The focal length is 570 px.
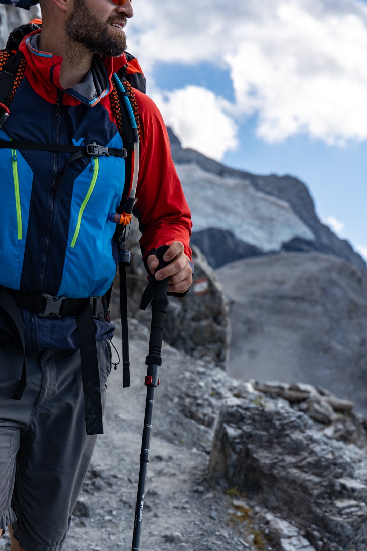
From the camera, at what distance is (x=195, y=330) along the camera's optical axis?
699 inches

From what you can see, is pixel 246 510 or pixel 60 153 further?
pixel 246 510

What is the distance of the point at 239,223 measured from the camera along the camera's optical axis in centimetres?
7184

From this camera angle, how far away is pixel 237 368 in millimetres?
47755

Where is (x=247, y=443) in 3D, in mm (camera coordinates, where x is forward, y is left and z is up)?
(6028, -683, -1792)

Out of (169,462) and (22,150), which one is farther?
(169,462)

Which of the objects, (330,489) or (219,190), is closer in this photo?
(330,489)

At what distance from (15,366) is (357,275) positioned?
5815 cm

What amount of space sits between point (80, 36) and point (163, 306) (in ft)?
4.09

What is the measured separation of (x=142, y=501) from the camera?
8.28 ft

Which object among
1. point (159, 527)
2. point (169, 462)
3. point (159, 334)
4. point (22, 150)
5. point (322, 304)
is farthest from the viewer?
point (322, 304)

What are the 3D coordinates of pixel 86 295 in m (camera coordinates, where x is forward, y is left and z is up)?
(2.35, 0.41, -0.08)

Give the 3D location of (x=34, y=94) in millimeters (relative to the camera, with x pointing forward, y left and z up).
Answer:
(2339, 616, 748)

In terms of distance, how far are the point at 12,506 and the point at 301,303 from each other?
53.3 m

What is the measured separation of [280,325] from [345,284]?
27.3 feet

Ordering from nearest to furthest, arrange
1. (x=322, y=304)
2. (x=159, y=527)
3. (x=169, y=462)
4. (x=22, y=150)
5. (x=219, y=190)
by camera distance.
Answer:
(x=22, y=150) → (x=159, y=527) → (x=169, y=462) → (x=322, y=304) → (x=219, y=190)

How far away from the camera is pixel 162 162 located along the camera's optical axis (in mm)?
2744

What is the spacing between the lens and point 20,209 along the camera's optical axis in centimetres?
219

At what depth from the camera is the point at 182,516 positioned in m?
5.54

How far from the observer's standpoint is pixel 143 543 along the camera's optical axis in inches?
196

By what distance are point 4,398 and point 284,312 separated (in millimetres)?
52738

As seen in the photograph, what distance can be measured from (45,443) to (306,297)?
53.7 metres

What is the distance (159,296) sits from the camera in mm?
2639
